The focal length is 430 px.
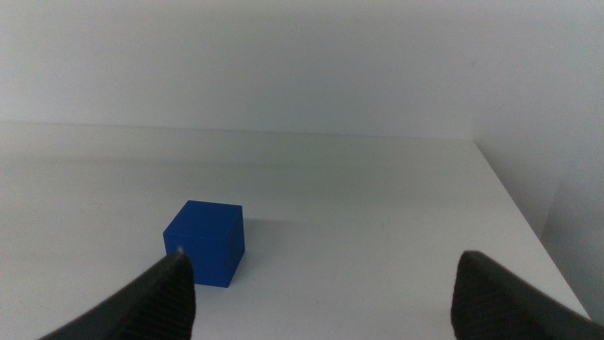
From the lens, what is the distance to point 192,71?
61.3cm

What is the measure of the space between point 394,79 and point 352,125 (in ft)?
0.289

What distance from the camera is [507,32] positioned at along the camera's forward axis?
1.829 ft

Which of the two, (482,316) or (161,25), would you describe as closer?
(482,316)

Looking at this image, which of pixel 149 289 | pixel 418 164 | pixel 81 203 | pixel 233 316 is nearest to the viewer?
pixel 149 289

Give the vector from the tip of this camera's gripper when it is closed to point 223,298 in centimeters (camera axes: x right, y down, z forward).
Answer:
(-6.6, 7.0, 22.5)

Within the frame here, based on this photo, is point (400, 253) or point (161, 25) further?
point (161, 25)

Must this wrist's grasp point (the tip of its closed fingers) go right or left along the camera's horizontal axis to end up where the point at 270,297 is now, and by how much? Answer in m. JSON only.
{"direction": "left", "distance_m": 0.028}

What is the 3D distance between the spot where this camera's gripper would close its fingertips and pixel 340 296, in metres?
0.243

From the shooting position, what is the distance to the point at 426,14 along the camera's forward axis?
21.86 inches

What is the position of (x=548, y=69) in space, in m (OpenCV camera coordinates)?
(0.339, -0.138, 0.574)

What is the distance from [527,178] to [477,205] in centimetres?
23.0

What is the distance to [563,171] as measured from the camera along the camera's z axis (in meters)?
0.636

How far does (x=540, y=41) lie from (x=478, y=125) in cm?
13.1

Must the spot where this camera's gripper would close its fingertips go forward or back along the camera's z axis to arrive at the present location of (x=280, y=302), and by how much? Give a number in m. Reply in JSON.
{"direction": "forward", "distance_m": 0.224}

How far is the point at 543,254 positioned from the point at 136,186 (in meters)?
0.436

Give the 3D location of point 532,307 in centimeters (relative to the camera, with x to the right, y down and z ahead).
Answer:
(4.7, 2.7, 8.5)

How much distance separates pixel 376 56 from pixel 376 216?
0.244 m

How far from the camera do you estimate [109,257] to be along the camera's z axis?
0.388 metres

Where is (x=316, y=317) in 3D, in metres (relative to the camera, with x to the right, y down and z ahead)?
(0.016, 0.112, 0.329)

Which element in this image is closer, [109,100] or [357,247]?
[357,247]

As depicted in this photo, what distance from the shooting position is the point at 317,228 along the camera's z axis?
1.429ft

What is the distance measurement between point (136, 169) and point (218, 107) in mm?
158

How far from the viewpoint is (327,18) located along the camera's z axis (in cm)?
56.6

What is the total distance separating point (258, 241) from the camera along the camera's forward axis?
414 mm

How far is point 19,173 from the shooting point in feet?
1.729

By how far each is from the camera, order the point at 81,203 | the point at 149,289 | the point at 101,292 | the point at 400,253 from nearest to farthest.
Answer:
the point at 149,289, the point at 101,292, the point at 400,253, the point at 81,203
